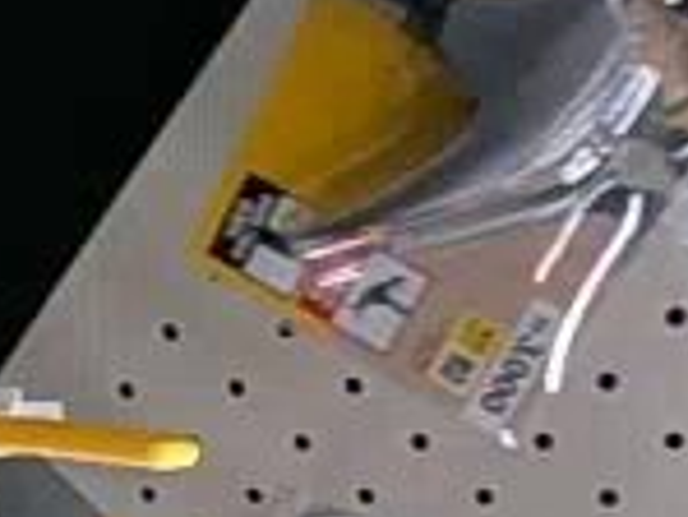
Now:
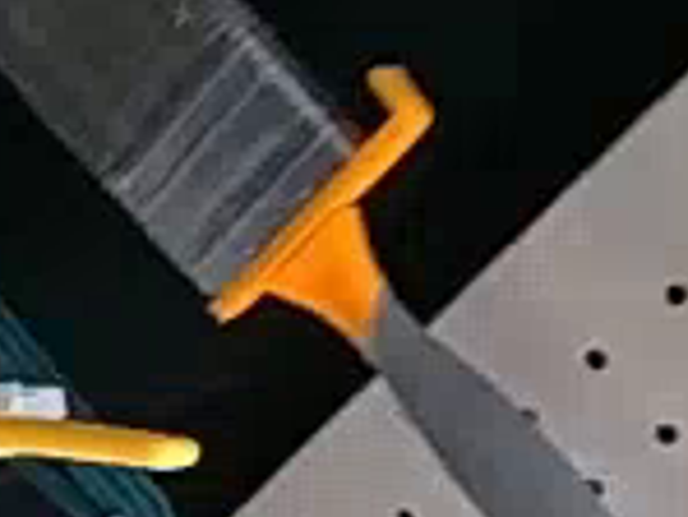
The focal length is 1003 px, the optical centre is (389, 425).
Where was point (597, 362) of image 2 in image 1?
[128, 392]
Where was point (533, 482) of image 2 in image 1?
[22, 486]
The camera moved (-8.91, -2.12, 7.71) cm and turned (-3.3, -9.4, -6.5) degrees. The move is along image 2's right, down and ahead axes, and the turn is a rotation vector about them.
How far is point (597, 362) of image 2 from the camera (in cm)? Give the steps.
Same point in image 1: (128, 392)
Lens distortion: small
With the camera's turn undone = (128, 392) rotated by (3.3, 9.4, 6.5) degrees = (305, 316)
Disparity in x = 305 - 597 = -292 px
Pixels from centre = 305 - 389 = -84 px
Depth = (focal length · move right - pixels from centre · move ahead) / disparity = (1003 · (-8.91) - (-84) · 7.71) / (-292) = (-8936.73 - (-647.64)) / (-292) = -8289.09 / (-292) = 28.4 cm
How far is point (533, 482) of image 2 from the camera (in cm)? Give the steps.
Same point in image 1: (22, 486)
Lens distortion: small
With the camera's turn undone = (22, 486) rotated by (3.3, 9.4, 6.5) degrees = (198, 396)
Disparity in x = 198 - 533 = -335 px
Pixels from centre = 198 - 389 = -191 px
Depth = (focal length · move right - pixels from centre · move ahead) / disparity = (1003 · (-8.91) - (-191) · 7.71) / (-335) = (-8936.73 - (-1472.61)) / (-335) = -7464.12 / (-335) = 22.3 cm
